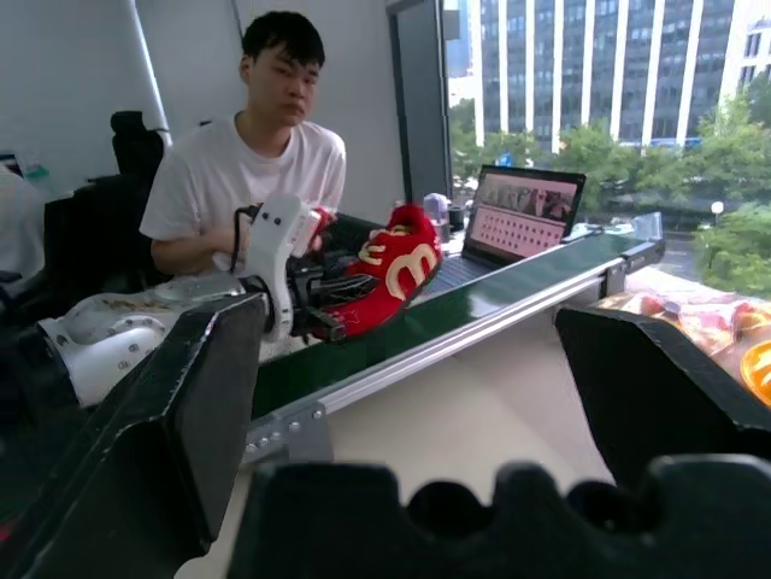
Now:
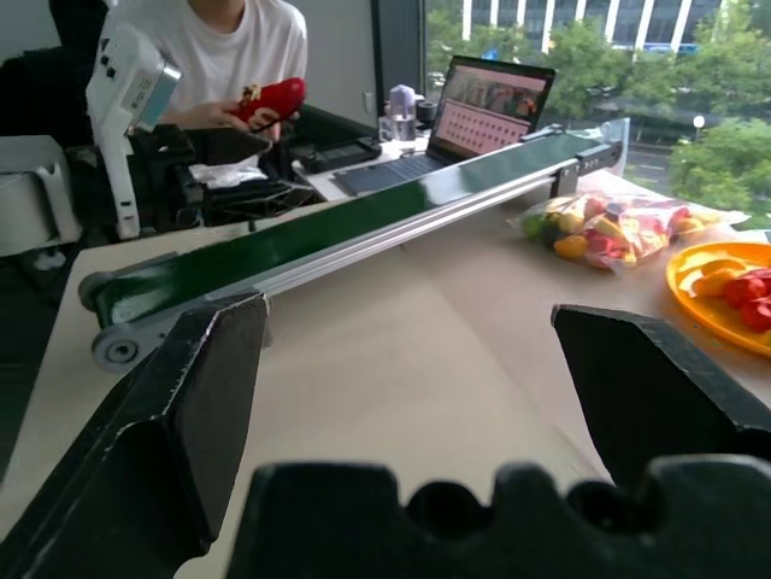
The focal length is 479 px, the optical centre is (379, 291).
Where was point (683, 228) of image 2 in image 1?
[747, 323]
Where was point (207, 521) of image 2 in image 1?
on the gripper
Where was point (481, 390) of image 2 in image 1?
hidden
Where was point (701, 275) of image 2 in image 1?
out of view
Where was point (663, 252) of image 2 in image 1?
[730, 349]
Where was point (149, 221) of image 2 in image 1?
hidden
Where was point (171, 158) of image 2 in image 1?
moved
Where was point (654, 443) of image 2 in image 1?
on the gripper
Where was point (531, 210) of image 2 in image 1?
hidden
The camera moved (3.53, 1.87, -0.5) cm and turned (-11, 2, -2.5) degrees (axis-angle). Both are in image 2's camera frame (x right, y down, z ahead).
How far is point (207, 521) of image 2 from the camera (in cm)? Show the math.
In image 1: it moves with the camera, so can't triangulate
Depth by eye ≈ 6.7 cm
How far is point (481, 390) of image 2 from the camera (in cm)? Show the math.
In image 1: hidden, so can't triangulate
Depth by eye ≈ 33.8 cm
